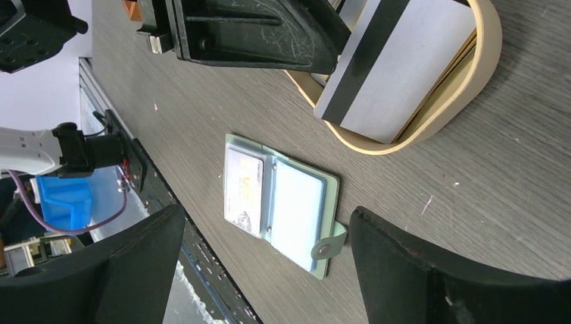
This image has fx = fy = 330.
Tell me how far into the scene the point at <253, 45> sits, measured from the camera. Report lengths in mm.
176 millimeters.
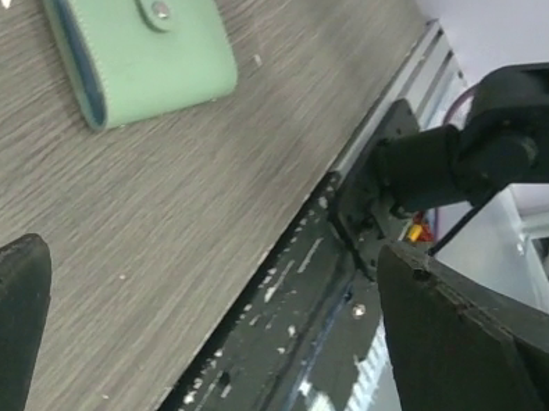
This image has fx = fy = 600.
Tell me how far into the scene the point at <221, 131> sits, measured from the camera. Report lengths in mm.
357 millimeters.
